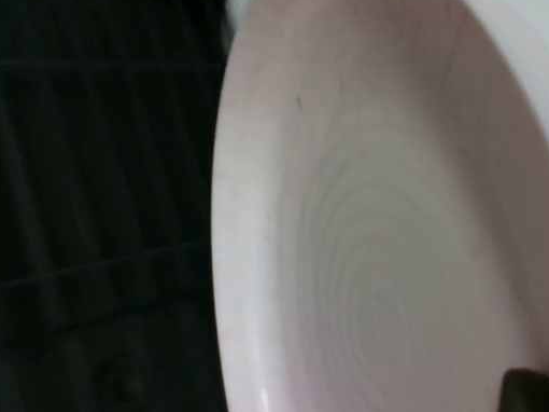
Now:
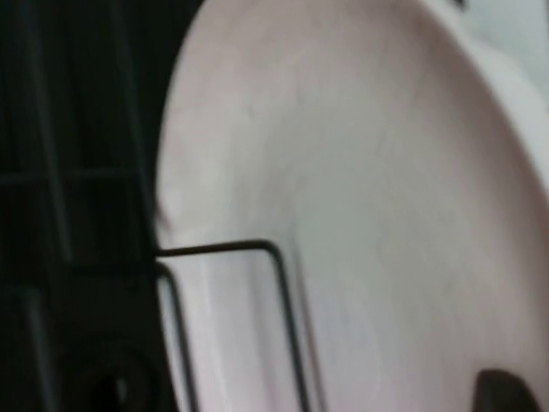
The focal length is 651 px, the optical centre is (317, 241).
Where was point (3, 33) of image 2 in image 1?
[48, 189]
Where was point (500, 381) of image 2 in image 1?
on the gripper
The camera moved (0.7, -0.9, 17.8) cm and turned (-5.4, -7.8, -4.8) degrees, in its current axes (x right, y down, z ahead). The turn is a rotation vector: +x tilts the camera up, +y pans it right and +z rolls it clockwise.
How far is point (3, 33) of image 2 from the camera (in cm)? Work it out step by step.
In image 1: (48, 189)
Lens distortion: small
With the camera's turn undone = (48, 189) rotated by (5.4, 7.8, 4.8) degrees = (152, 112)
Shift in x = 152 - 3 = 149 px
Pixels from centre = 152 - 317 = -165 px
Depth = (focal length * move right - pixels from centre * move ahead) / shift = (651 * 0.7 - (-165) * 17.8) / 149 = (455.7 - (-2937)) / 149 = 3392.7 / 149 = 22.8 cm
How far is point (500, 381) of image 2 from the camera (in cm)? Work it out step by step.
In image 1: it moves with the camera, so can't triangulate
Depth by eye ≈ 11.0 cm
